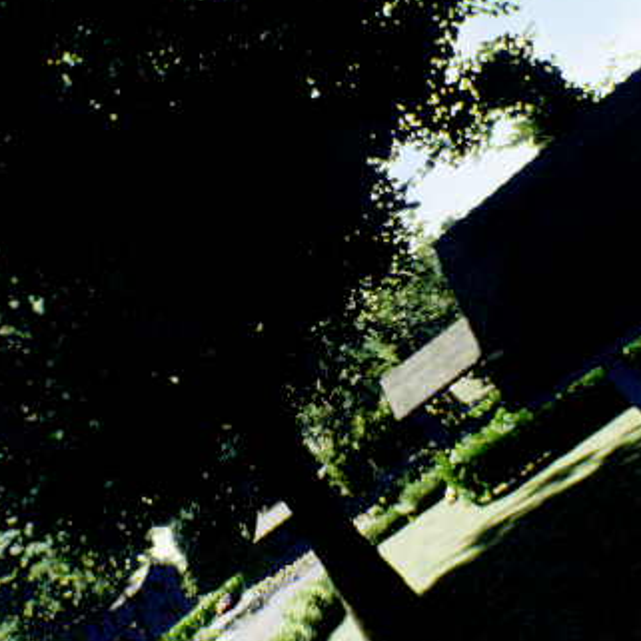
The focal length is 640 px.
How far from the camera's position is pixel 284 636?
69.9 ft

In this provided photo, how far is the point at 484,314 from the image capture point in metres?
6.07

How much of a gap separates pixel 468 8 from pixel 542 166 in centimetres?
1345

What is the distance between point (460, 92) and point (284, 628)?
746 inches

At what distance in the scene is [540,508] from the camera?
19.5 m

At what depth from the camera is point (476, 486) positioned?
85.6ft

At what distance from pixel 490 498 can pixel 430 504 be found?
1108 centimetres

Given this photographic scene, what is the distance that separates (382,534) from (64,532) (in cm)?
2742

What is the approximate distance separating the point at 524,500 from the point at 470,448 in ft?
14.3

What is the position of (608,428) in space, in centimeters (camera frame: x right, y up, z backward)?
(972, -357, -2322)

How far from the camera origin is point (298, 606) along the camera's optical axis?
25.0 m

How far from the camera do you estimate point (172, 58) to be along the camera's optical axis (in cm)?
1539

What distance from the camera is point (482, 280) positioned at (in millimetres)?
6903

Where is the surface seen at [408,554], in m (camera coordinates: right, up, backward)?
(3.48, -9.50, -27.59)

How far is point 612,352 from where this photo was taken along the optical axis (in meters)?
4.26

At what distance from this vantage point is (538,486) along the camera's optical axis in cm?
2239

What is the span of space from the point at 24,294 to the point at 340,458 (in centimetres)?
4137

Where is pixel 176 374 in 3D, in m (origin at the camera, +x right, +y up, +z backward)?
(-3.49, -1.25, -15.19)
